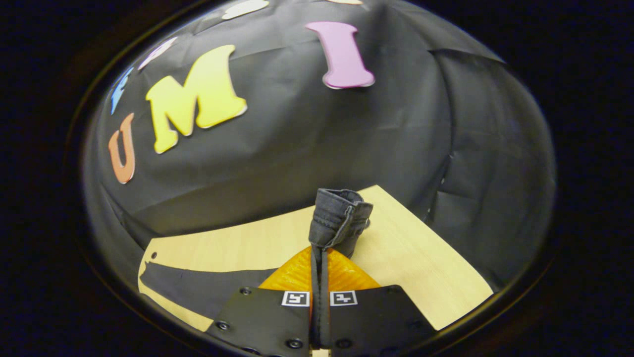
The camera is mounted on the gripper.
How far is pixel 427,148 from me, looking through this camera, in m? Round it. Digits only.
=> 0.55
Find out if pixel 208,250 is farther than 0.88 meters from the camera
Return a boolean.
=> false
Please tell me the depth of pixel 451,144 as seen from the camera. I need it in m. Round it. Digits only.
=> 0.51
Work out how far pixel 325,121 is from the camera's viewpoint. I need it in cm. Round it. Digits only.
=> 45
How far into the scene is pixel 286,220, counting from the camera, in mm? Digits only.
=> 488
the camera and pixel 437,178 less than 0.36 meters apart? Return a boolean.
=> false
